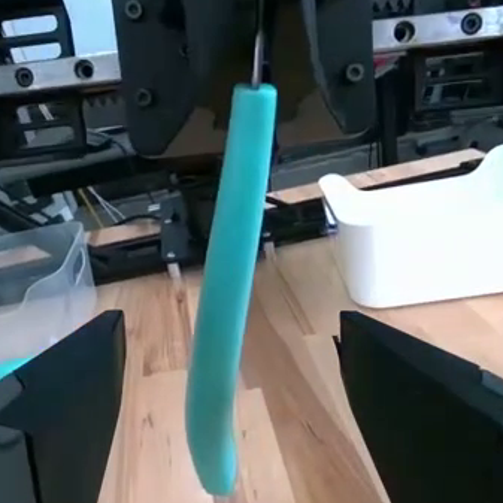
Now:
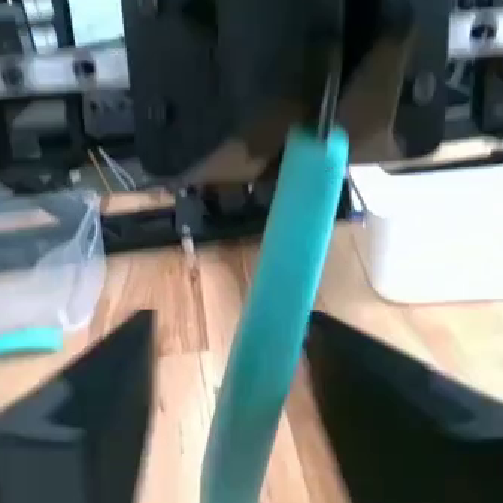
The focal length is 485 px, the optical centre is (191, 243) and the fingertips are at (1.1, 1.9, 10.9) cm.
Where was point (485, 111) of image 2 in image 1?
[416, 102]
